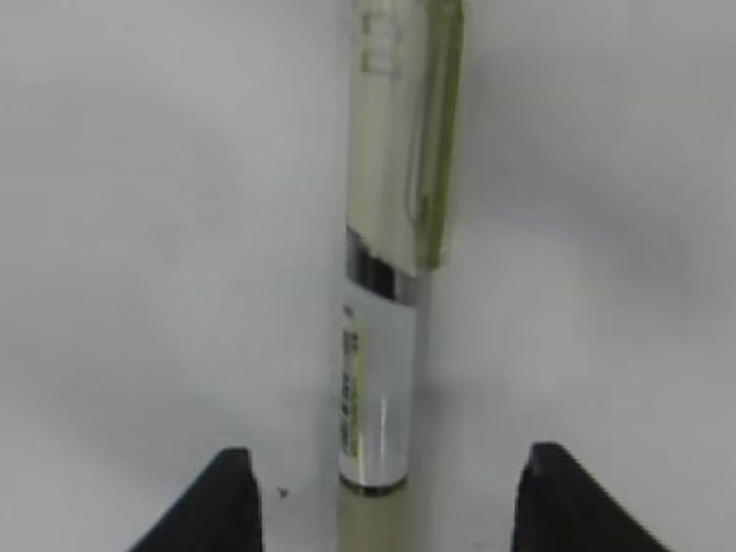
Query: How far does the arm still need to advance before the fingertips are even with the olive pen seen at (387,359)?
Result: 0.017 m
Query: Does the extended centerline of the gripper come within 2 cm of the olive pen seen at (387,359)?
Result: yes
